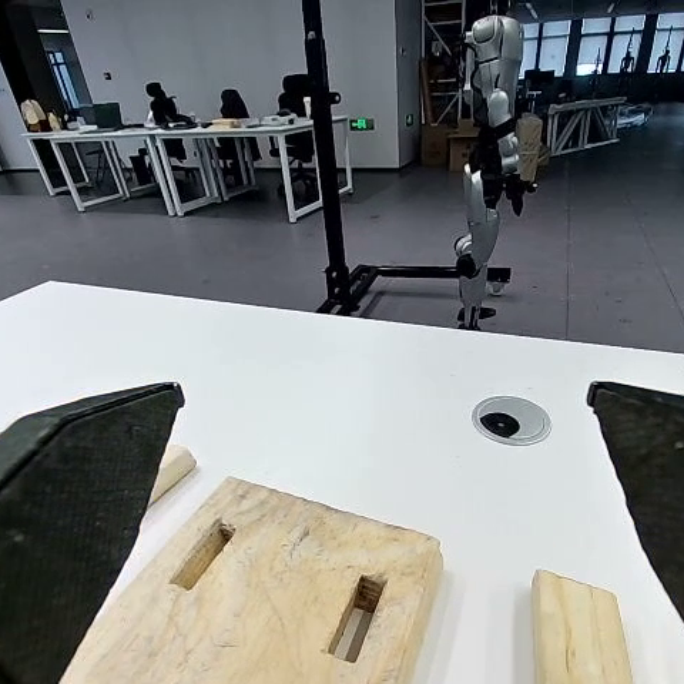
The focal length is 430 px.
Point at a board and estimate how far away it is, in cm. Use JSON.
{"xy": [579, 633], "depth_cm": 18.5}
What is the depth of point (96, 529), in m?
0.068
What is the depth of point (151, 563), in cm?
21.9
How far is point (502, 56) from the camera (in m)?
1.324
